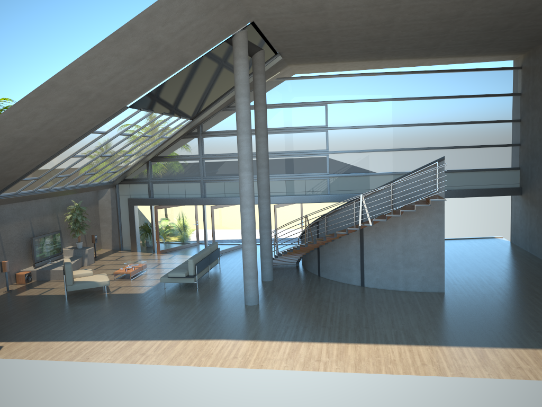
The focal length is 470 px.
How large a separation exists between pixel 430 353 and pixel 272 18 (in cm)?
825

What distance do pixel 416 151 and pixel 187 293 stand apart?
10.0 metres

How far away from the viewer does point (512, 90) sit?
17.5 metres

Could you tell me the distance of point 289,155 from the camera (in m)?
17.9

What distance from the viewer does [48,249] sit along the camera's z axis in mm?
16561

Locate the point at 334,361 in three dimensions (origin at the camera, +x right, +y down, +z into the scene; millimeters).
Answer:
(1184, 2934, 8717)

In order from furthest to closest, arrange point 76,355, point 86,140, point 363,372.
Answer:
point 86,140
point 76,355
point 363,372

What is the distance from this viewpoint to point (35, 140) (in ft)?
36.1

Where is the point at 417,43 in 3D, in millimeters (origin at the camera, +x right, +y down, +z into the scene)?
(4585, -4982, 14652)

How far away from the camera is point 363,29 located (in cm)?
1266

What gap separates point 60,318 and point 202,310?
356 cm

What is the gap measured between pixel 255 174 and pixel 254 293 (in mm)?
7000

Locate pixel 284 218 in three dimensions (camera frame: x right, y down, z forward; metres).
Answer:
(0.53, 0.59, 18.37)

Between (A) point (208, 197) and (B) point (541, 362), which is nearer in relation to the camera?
(B) point (541, 362)

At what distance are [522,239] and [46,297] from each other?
16.5 m

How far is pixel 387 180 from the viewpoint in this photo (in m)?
17.8

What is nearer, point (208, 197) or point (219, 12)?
point (219, 12)

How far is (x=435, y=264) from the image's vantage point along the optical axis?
1256cm

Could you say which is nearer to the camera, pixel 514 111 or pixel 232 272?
pixel 232 272

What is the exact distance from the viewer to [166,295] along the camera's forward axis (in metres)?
13.3

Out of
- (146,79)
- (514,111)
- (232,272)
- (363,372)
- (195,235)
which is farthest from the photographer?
(195,235)

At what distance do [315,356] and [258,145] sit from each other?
22.9ft

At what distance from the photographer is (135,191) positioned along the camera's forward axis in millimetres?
19837
